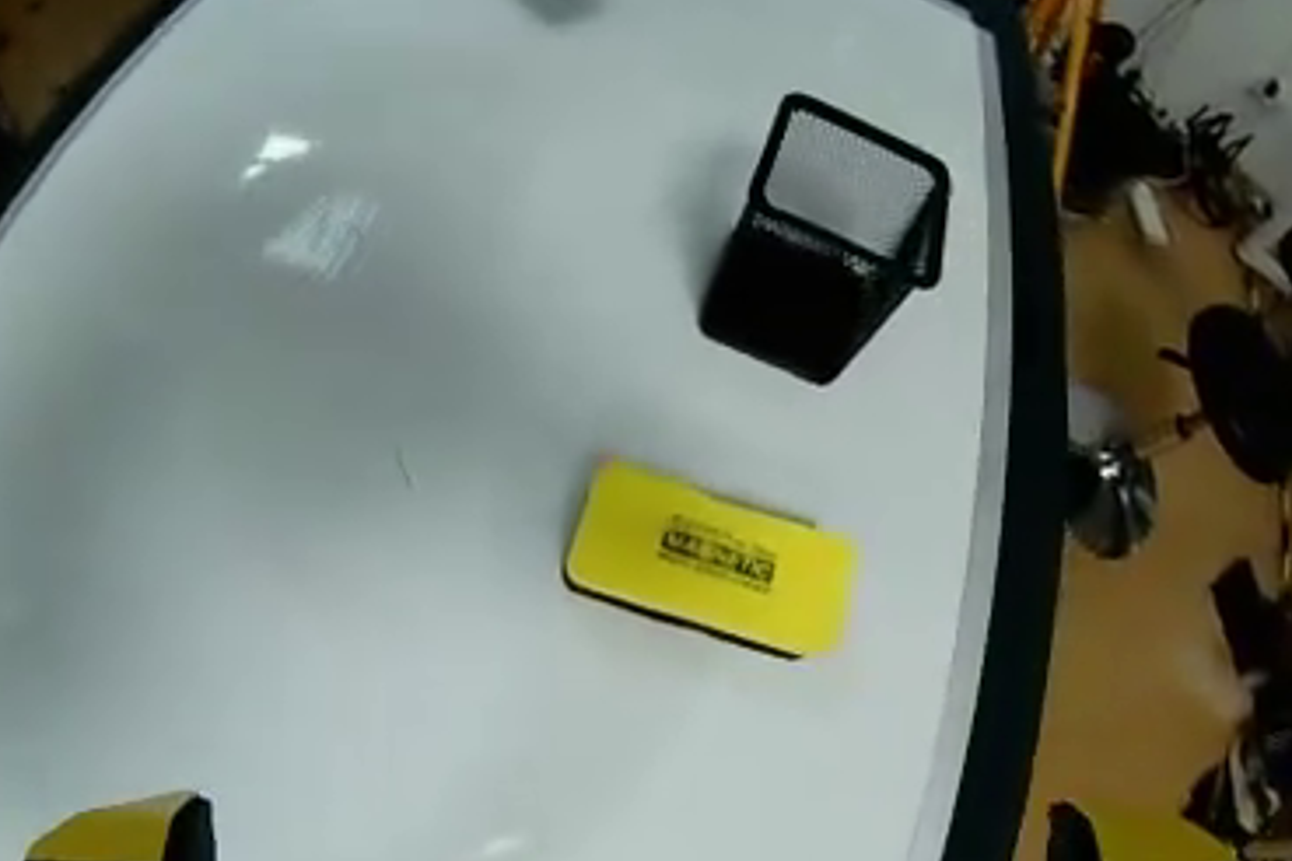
<question>The yellow eraser at column 663, row 547: how wide? Reply in plain English.</question>
<answer>Around 4.9 centimetres across.</answer>
<question>Give the true size of the yellow eraser at column 663, row 547 along its longest axis. Reply in plain English.</question>
<answer>close to 11.0 centimetres</answer>
<question>Estimate the distance that separates the yellow eraser at column 663, row 547 and the basket at column 803, row 309. Reply in plain English.</question>
<answer>Roughly 11.7 centimetres.</answer>
